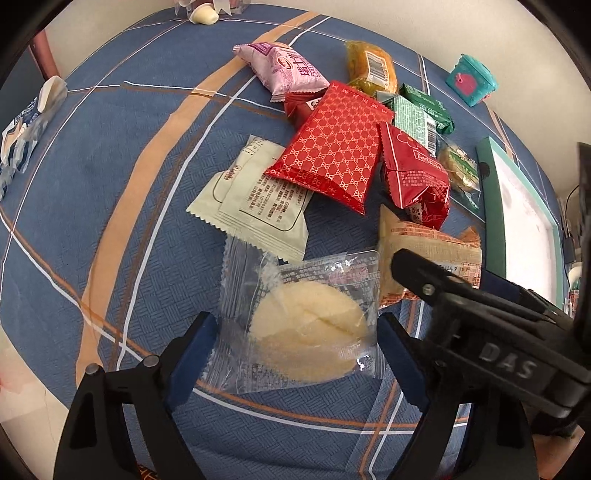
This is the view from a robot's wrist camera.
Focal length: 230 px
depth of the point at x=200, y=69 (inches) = 6.7
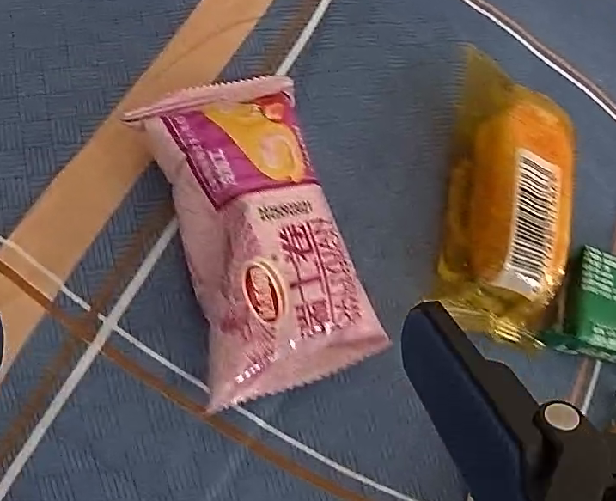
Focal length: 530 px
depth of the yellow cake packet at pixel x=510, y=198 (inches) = 7.1
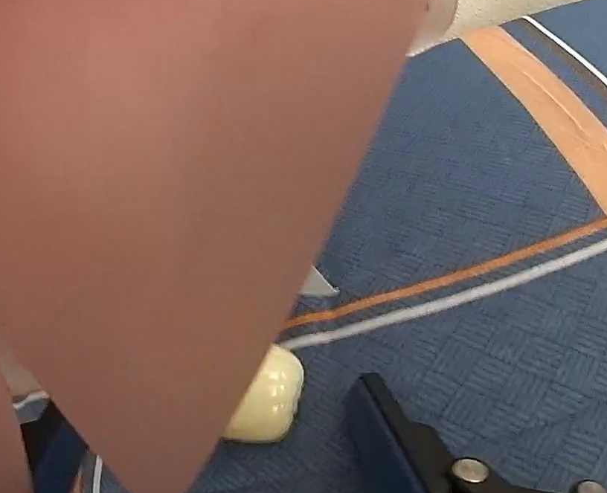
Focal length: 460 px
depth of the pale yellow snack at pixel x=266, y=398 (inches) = 5.0
